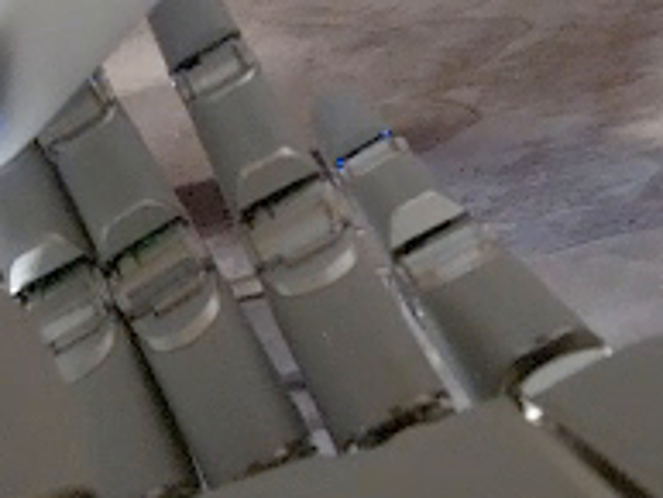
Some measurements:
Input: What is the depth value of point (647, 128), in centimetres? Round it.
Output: 48cm
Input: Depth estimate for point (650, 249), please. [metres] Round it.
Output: 0.47m
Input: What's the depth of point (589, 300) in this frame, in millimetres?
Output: 464mm
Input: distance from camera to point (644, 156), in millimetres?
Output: 477mm
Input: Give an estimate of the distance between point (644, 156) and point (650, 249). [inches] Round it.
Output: 2in
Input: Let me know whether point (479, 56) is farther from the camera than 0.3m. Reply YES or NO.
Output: YES
